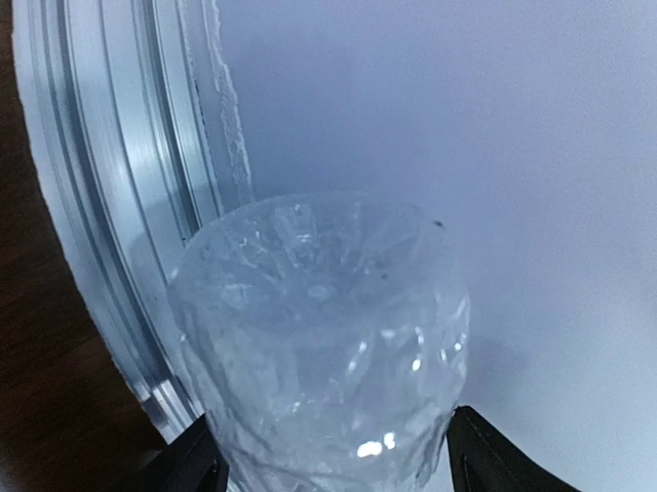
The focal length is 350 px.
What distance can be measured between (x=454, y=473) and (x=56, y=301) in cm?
11.0

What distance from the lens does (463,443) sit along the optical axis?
3.13 inches

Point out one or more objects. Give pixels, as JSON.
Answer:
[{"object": "clear crinkled bottle", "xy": [318, 338]}, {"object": "aluminium frame post", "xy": [112, 205]}]

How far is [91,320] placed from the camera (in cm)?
5.8

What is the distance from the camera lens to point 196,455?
0.069 metres

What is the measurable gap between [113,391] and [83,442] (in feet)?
0.052

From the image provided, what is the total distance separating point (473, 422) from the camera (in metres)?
0.079

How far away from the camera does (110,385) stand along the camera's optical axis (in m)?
0.061

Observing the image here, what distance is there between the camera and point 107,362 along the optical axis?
0.061 metres

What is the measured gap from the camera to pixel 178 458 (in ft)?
0.206

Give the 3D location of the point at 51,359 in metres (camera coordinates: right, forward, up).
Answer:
(-0.056, 0.051, -0.023)

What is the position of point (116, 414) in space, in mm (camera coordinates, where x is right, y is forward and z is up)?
(-50, 62, -39)

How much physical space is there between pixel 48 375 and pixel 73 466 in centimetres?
2.5

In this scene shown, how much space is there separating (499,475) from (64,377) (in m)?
0.095

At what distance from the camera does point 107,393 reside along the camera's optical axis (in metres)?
0.061
